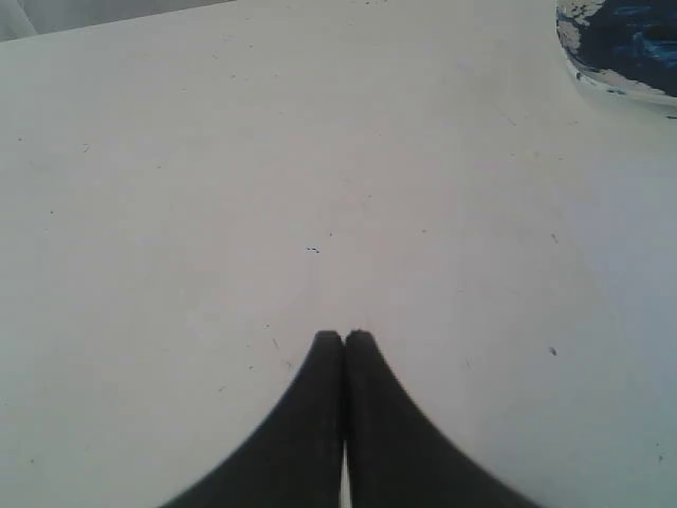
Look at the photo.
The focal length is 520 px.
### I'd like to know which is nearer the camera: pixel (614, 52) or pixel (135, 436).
Pixel (135, 436), by the look of it.

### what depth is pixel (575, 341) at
9.8 in.

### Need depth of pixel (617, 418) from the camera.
8.7 in from the camera.

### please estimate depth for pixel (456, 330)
Looks like 10.4 in.

